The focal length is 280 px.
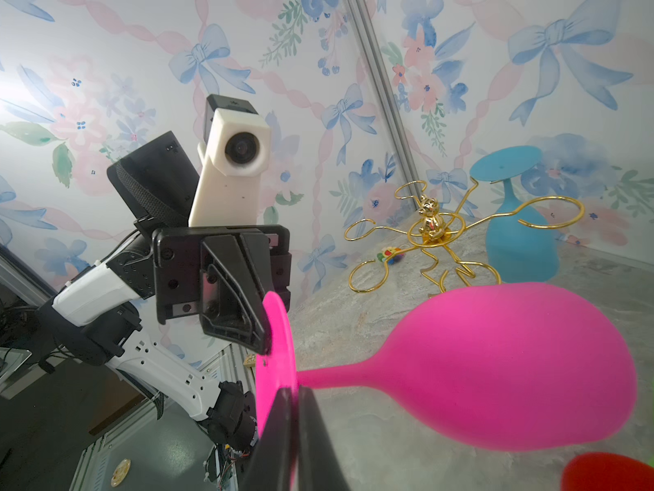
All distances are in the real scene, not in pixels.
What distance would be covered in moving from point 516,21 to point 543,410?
1.993 ft

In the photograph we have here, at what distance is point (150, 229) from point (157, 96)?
1.580 feet

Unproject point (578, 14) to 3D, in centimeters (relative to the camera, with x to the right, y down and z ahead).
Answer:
(35.8, -31.1, 44.6)

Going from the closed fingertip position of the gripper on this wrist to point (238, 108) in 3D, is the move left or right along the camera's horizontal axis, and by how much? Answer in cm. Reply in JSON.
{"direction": "left", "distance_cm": 4.2}

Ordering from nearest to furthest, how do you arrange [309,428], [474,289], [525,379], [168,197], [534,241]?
[309,428] < [525,379] < [474,289] < [168,197] < [534,241]

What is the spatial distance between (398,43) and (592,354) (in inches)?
30.43

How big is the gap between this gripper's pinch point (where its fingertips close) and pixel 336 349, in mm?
600

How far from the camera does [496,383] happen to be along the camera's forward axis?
0.123 metres

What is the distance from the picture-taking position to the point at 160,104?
1.858ft

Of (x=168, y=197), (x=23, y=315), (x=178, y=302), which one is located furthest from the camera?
(x=23, y=315)

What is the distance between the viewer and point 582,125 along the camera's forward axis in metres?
0.518

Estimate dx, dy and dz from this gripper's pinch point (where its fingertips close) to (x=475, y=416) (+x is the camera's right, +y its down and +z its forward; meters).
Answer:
(0.074, 0.016, 0.030)

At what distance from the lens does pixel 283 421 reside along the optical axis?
75 millimetres

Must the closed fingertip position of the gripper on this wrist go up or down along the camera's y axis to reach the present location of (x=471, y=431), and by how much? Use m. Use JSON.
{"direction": "down", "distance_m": 0.023}

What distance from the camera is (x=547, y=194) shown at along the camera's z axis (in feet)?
2.075

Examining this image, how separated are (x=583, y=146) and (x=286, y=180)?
604 millimetres

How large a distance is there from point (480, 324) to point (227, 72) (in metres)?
0.703

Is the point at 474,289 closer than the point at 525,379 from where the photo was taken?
No

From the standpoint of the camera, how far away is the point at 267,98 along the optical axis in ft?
2.221

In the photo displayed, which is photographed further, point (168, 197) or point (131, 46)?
point (131, 46)

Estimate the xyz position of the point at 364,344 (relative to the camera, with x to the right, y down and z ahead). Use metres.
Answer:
(0.080, 0.212, 0.644)

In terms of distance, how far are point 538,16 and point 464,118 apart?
21.6cm

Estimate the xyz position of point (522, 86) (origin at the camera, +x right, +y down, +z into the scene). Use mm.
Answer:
(354, -274, 554)

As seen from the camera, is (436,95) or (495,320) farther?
(436,95)

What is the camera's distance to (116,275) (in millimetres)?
284

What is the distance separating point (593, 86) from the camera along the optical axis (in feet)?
1.568

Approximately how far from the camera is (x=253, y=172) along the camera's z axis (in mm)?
171
